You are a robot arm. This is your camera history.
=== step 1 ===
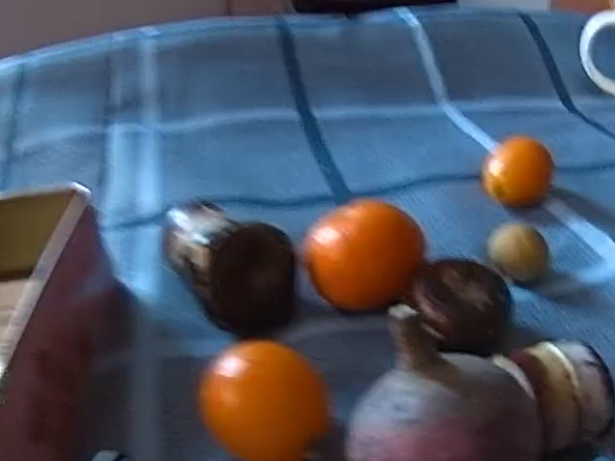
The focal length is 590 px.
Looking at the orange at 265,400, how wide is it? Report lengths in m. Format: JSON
{"result_m": 0.039}
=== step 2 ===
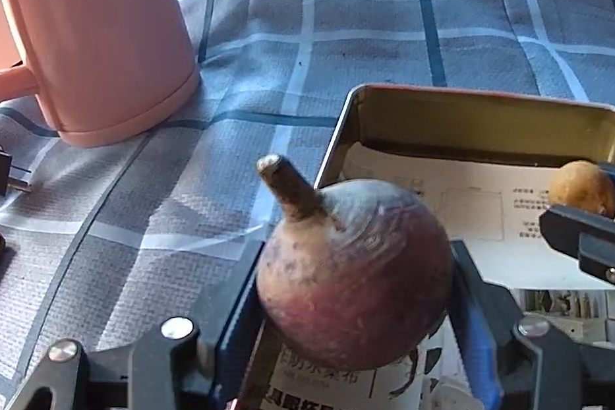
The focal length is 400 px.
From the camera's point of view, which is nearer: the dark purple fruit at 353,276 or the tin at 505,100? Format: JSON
{"result": "dark purple fruit"}
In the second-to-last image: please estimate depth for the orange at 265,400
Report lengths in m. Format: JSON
{"result_m": 0.164}
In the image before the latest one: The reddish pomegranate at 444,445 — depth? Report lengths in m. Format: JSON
{"result_m": 0.136}
